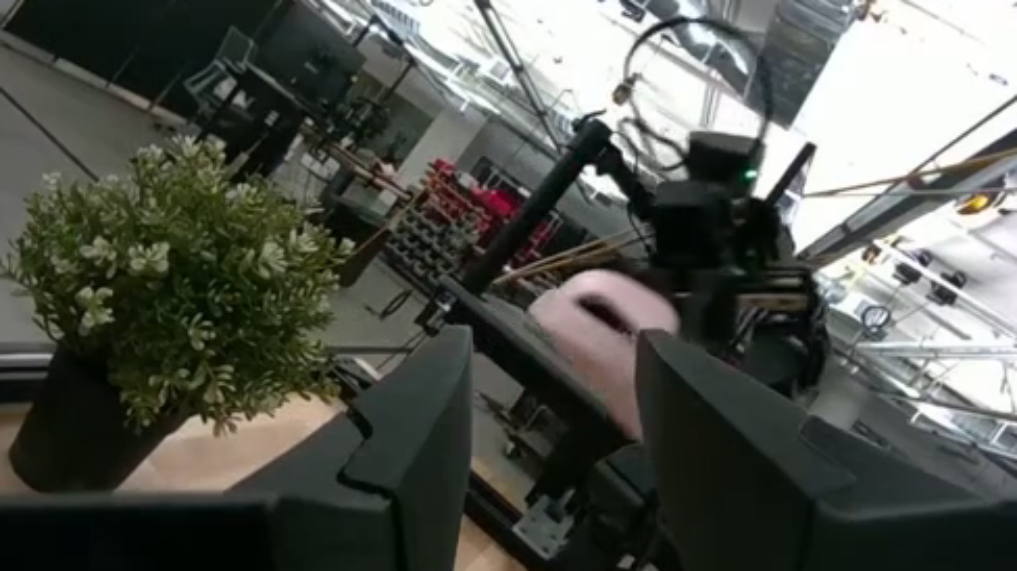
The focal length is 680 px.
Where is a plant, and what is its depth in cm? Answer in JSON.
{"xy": [167, 263], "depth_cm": 35.3}
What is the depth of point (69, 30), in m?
3.936
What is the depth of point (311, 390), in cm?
40.9
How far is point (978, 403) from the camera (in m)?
4.172
